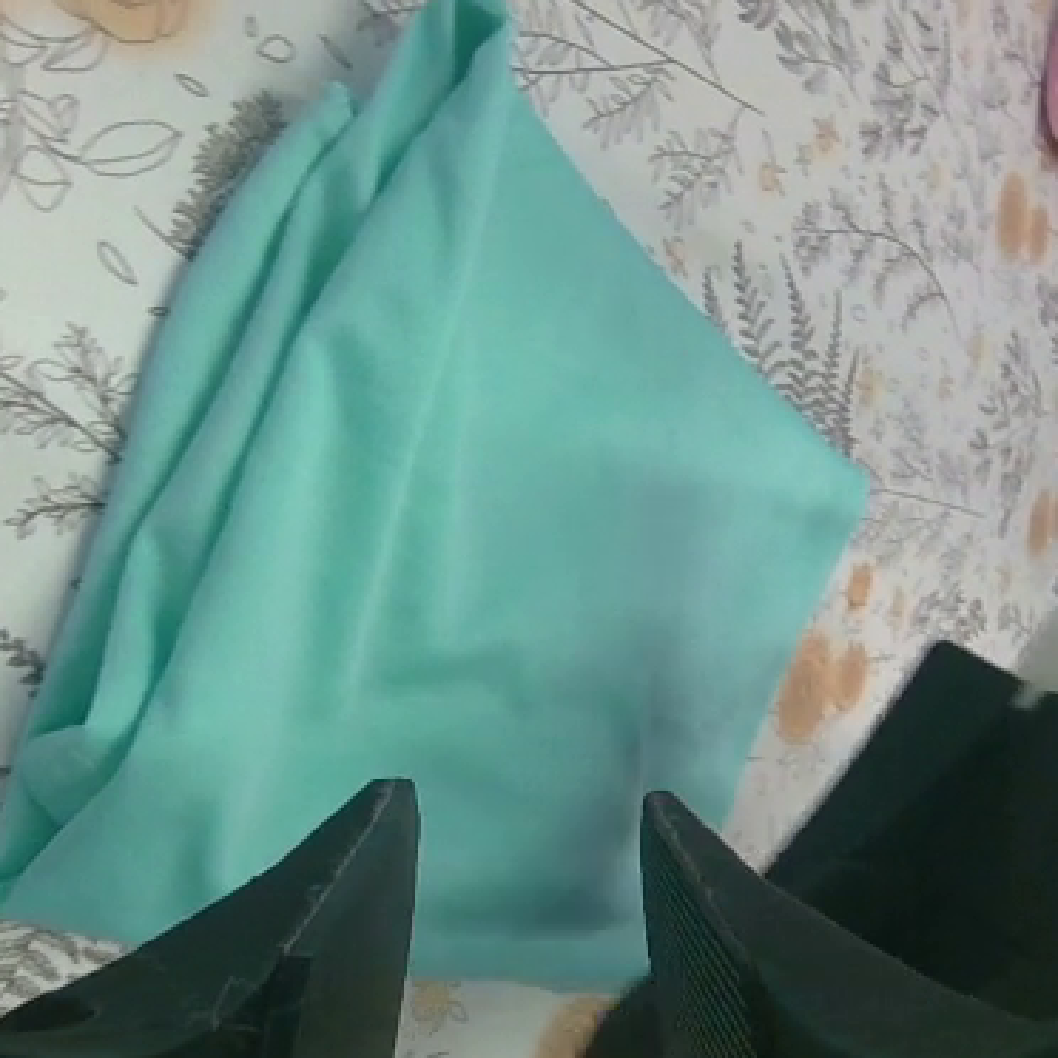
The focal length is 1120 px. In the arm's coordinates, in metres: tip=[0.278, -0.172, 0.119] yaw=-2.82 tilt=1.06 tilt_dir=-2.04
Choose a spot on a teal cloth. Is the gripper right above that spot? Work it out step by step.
Teal cloth: pixel (467, 524)
Spot straight below the gripper: (165, 717)
Offset right in the image ≈ 0.078 m
Offset up in the image ≈ 0.030 m
Image right, in the arm's axes = (cos(yaw), sin(yaw)) = (cos(-2.82), sin(-2.82)) = (-0.949, -0.316)
Image up, in the arm's axes = (-sin(yaw), cos(yaw)) = (0.316, -0.949)
Move = offset right × image right + offset up × image up = 0.078 × (-0.949, -0.316) + 0.030 × (0.316, -0.949) = (-0.065, -0.053) m
New position = tip + move = (0.278, -0.172) + (-0.065, -0.053) = (0.213, -0.225) m
Length of the move = √((-0.065)² + (-0.053)²) = 0.084 m
Lined up (within 0.02 m)? 0.084 ≥ 0.02, so no
